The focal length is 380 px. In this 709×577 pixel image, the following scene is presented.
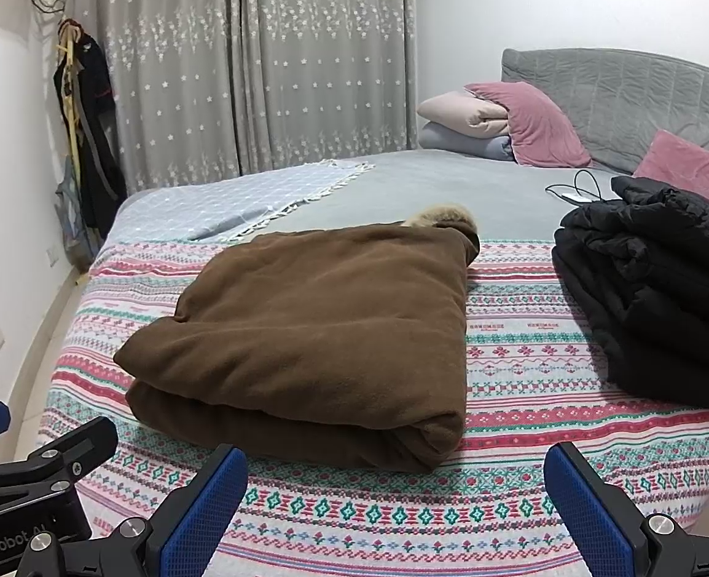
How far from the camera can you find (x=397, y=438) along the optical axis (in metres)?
0.24

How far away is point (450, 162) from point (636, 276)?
51.63 inches

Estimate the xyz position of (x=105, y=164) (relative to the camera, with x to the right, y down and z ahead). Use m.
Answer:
(-1.458, -0.767, 1.799)

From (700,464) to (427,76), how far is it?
3.00m

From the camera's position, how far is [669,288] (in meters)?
0.26

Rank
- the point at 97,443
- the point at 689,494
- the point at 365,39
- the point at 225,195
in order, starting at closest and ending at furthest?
the point at 97,443 < the point at 689,494 < the point at 225,195 < the point at 365,39

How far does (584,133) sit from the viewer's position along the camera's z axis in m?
1.50

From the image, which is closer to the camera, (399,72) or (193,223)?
(193,223)

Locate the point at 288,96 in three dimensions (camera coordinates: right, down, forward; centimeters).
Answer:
(-46.0, -127.5, 227.9)

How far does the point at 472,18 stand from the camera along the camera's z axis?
205.3 centimetres

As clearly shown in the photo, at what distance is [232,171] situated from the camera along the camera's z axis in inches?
90.45

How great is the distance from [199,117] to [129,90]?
52.2 cm

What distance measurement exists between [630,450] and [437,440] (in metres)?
0.18

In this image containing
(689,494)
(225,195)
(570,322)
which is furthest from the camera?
(225,195)

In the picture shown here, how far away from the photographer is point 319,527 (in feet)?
0.69

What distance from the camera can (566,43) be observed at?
60.80 inches

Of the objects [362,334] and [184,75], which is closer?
[362,334]

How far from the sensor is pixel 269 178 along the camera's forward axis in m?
1.39

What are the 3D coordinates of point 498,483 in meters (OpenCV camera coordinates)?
(0.105, 0.142, 0.239)

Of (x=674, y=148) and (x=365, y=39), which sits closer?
(x=674, y=148)

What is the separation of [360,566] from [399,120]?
2911 mm

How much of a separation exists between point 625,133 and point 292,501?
1867 millimetres

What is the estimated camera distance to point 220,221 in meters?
0.84
